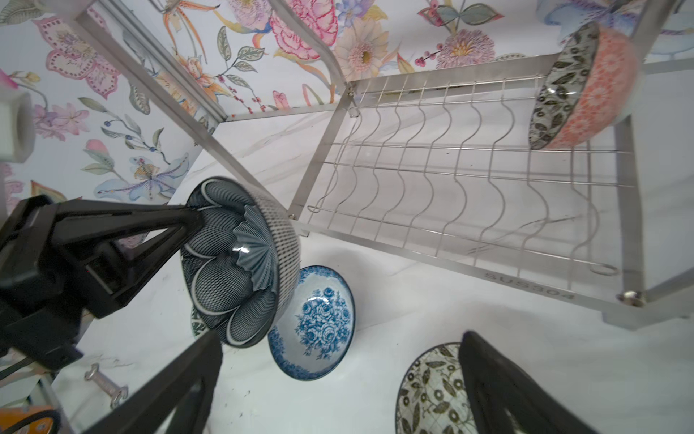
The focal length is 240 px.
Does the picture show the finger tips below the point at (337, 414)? no
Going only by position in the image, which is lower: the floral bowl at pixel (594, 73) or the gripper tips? the gripper tips
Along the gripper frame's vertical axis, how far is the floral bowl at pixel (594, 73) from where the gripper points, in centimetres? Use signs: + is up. 8.9
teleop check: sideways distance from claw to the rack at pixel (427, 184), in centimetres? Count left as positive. -14.0
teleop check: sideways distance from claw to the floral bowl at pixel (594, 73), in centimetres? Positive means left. -22.4
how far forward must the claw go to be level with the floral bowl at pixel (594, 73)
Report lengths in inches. 6.7
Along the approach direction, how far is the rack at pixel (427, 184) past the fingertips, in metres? 0.278
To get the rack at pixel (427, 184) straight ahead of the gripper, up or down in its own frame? down
